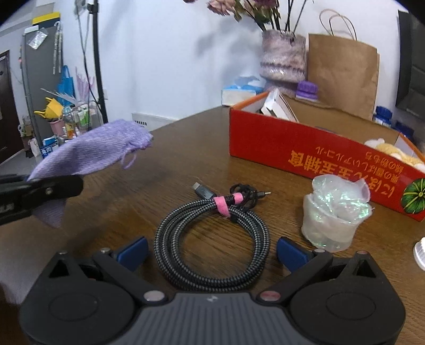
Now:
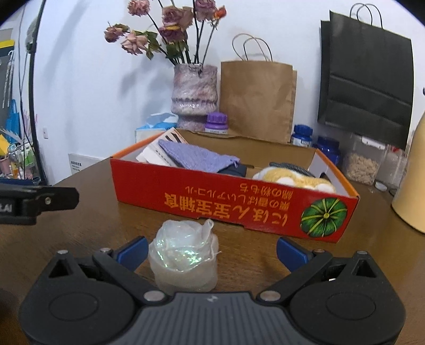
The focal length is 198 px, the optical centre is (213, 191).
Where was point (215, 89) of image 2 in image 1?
[303, 59]
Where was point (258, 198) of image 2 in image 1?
[377, 168]
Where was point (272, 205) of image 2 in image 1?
[386, 176]
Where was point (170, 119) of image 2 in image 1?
[254, 82]
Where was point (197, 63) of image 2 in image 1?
[288, 31]
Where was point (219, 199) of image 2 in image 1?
[345, 163]
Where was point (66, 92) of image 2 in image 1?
[130, 53]
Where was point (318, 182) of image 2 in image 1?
[417, 161]
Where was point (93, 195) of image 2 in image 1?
[195, 147]
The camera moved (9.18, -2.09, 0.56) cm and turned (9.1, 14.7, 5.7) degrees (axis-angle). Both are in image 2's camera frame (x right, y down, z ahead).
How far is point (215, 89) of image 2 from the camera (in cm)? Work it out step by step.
In image 1: (303, 59)
Lens distortion: too large to triangulate
Estimated depth ≈ 49.4 cm
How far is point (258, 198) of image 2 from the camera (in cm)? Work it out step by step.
In image 1: (377, 168)
Lens distortion: too large to triangulate
Estimated depth ≈ 21.3 cm
